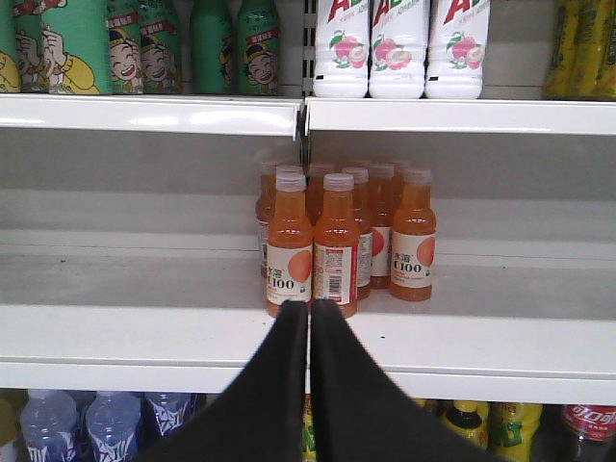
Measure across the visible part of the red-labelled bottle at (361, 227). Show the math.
Physical span: about 19.6 cm
Endpoints: (355, 167), (369, 294)
Apparent span = sqrt((369 - 355)^2 + (294 - 167)^2) = 128 px
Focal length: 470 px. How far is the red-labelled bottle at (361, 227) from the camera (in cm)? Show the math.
Depth = focal length * physical span / apparent span = 470 * 19.6 / 128 = 72.0 cm
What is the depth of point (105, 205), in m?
0.86
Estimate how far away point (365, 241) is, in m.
0.69
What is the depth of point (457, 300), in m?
0.72
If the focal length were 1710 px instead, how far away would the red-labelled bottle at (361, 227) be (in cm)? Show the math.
Depth = focal length * physical span / apparent span = 1710 * 19.6 / 128 = 261.8 cm
